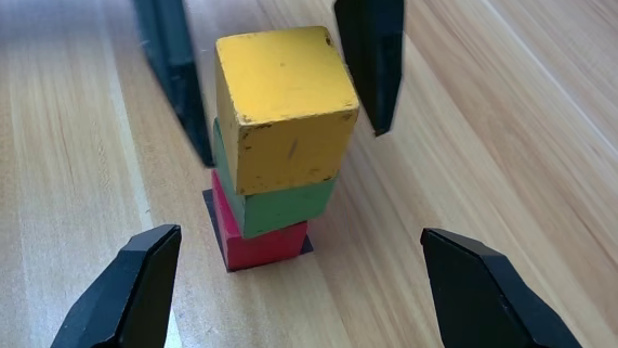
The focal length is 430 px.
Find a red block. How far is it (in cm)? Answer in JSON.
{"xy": [277, 245], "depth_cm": 21.3}
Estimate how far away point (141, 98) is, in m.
0.281
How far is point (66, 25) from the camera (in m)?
0.309
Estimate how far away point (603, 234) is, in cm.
25.1
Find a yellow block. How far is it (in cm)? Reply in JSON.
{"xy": [287, 101], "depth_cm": 13.4}
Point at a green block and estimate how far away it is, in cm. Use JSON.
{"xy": [263, 213], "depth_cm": 17.3}
